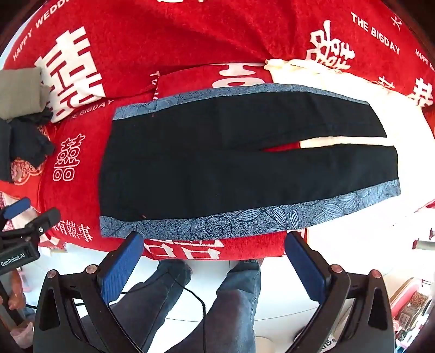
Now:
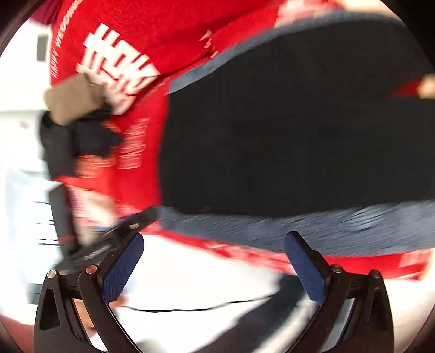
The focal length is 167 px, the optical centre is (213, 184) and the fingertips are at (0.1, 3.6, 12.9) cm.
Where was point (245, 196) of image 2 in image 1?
[178, 206]
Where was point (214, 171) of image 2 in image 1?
[154, 190]
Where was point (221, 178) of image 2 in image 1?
[160, 195]
